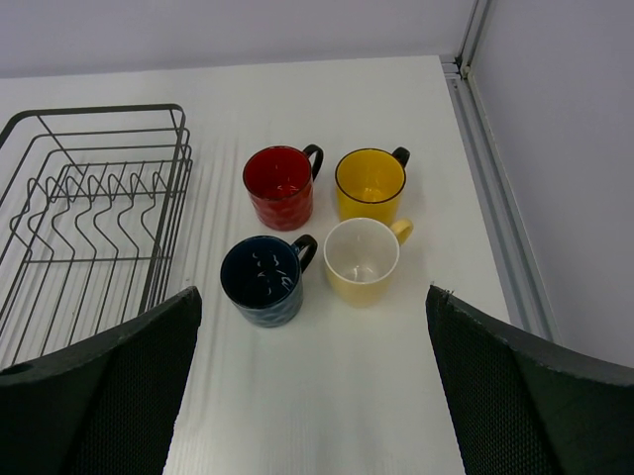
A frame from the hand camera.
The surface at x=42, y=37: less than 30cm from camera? Nope
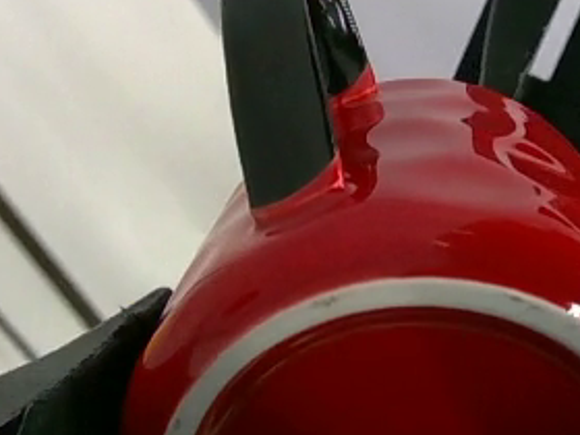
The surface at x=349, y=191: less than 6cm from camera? Nope
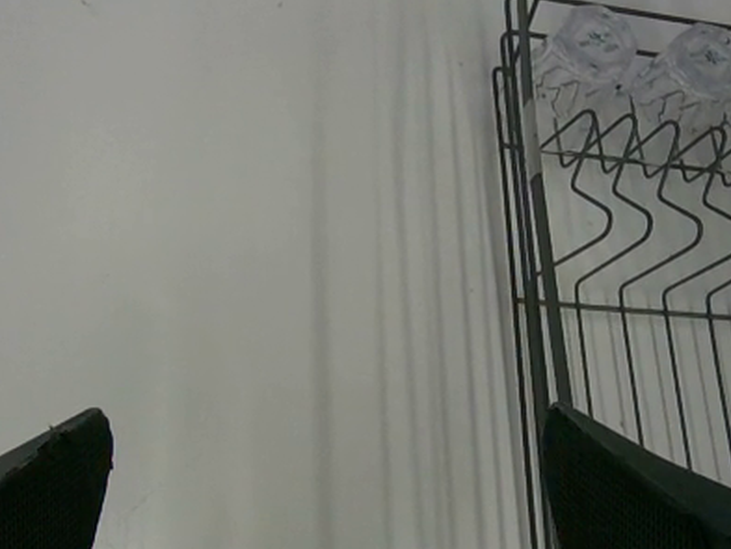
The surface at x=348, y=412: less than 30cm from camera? Nope
